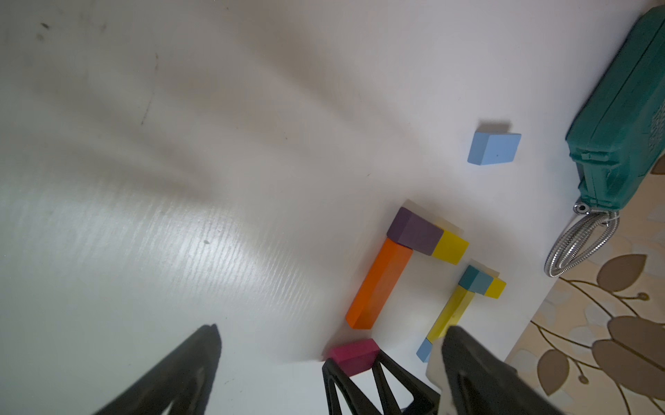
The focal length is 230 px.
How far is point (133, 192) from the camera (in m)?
0.117
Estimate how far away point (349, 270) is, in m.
0.211
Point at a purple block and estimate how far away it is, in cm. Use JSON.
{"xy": [412, 231], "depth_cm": 21.2}
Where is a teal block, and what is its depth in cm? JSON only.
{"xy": [476, 281], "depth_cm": 31.9}
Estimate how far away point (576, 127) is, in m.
0.313
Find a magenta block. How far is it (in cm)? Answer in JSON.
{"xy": [354, 356], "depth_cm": 23.4}
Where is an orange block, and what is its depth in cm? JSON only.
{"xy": [393, 257], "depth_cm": 21.4}
